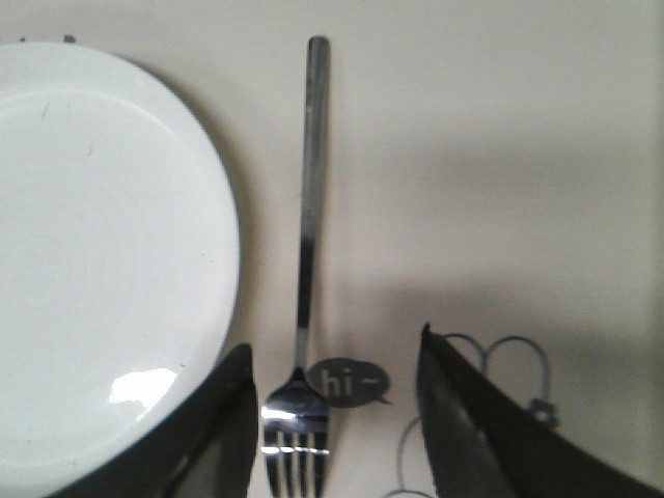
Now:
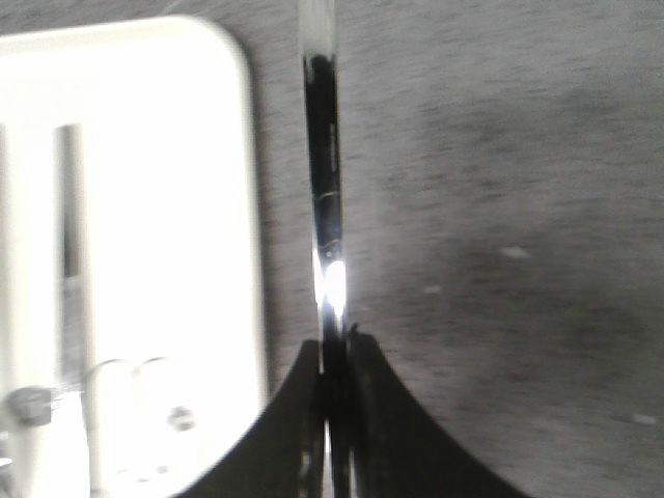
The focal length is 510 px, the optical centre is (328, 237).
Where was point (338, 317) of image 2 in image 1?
moved
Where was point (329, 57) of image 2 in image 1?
moved
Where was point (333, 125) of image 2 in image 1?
moved
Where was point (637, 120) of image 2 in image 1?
out of view
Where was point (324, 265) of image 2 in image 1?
moved
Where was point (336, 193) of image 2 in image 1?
moved
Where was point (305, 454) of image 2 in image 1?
on the gripper
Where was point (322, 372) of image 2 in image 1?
on the gripper
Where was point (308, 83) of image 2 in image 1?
moved
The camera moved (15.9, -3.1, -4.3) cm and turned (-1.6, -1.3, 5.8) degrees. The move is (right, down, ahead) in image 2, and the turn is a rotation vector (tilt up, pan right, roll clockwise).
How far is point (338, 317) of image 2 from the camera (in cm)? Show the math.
In image 1: it moved, so can't triangulate
Depth by eye ≈ 10.5 cm
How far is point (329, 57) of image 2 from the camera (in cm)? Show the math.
In image 1: it moved, so can't triangulate
Depth by eye ≈ 8.4 cm
